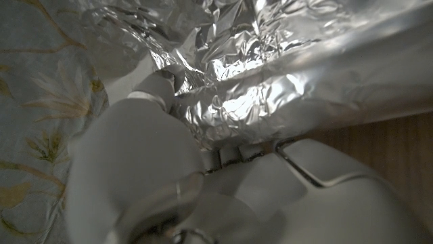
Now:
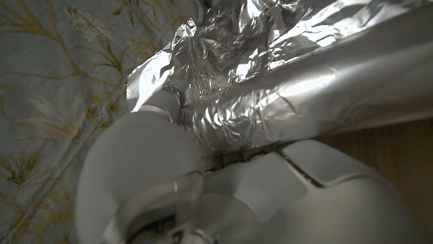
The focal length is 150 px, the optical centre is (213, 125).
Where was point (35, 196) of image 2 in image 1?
[69, 169]
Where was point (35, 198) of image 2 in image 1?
[70, 171]
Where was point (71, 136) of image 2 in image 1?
[84, 112]
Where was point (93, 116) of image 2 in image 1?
[99, 89]
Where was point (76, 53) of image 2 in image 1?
[62, 18]
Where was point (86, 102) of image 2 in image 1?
[88, 74]
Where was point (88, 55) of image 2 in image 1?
[75, 19]
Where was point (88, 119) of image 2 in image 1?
[96, 93]
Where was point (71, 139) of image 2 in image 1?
[85, 115]
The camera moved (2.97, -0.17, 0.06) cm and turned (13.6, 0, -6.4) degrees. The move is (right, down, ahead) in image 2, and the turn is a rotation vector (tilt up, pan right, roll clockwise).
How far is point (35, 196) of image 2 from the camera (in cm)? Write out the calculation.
Same point in image 1: (69, 169)
Lens distortion: small, but non-square pixels can throw off triangulation
Estimated depth: about 29.8 cm
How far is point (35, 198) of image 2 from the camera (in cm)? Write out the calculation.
Same point in image 1: (70, 171)
Lens distortion: small, but non-square pixels can throw off triangulation
Estimated depth: about 29.8 cm
